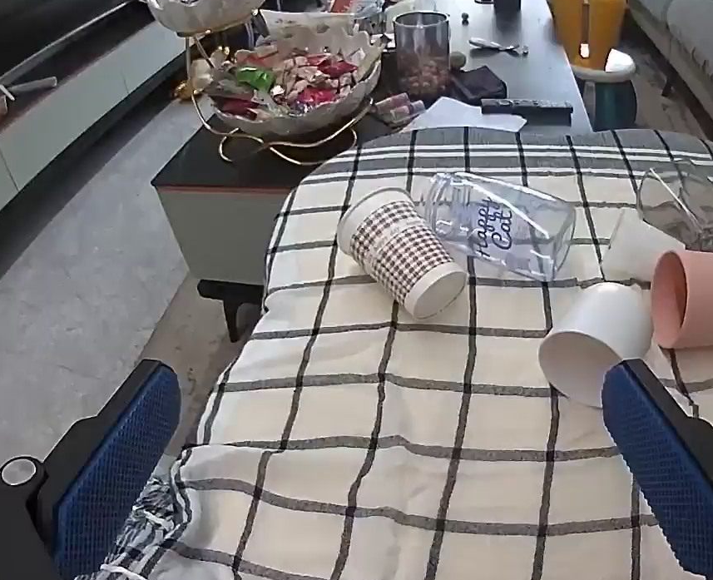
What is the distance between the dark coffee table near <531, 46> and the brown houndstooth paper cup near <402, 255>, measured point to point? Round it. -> 90cm
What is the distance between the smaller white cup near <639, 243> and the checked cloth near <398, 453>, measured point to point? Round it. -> 25cm
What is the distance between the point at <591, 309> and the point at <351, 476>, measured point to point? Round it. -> 18cm
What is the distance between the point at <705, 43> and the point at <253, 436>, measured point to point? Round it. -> 151cm
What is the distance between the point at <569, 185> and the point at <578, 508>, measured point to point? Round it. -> 34cm
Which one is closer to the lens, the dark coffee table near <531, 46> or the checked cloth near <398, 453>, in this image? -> the checked cloth
